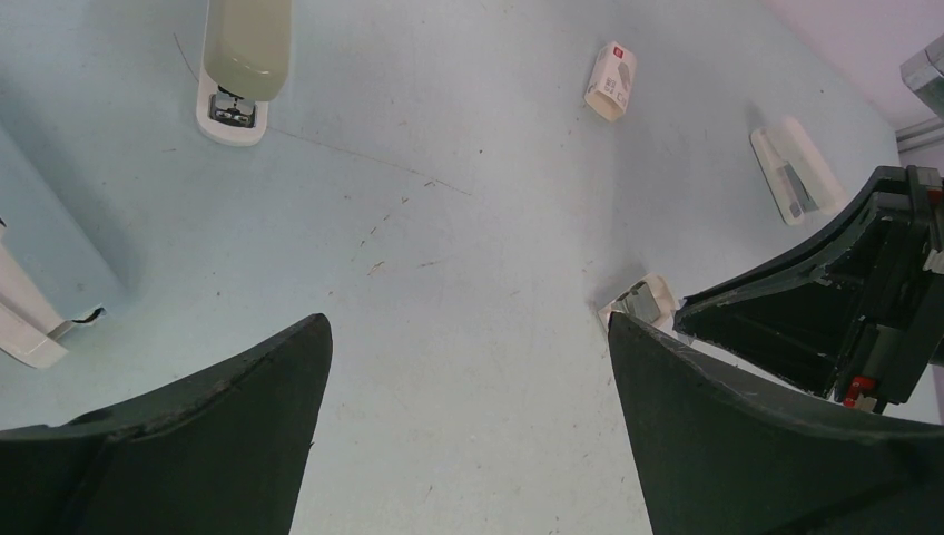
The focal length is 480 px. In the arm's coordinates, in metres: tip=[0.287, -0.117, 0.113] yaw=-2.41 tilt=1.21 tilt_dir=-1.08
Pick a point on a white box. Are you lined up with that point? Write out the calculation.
White box: pixel (615, 71)
Where the gripper would land if lowered vertically: (359, 353)
Error right in the picture ≈ 0.177 m
Error up in the picture ≈ 0.215 m
Picture right, in the arm's axes = (cos(yaw), sin(yaw)) = (cos(-2.41), sin(-2.41)) = (-0.744, -0.668)
Picture up, in the arm's axes = (-sin(yaw), cos(yaw)) = (0.668, -0.744)
Move = error right * picture right + error up * picture up = 0.177 * (-0.744, -0.668) + 0.215 * (0.668, -0.744) = (0.012, -0.278) m
Target = tip + move = (0.287, -0.117) + (0.012, -0.278) = (0.299, -0.395) m
Distance to move = sqrt(0.012^2 + (-0.278)^2) = 0.278 m
Lined up (within 0.02 m)? 0.278 >= 0.02, so no
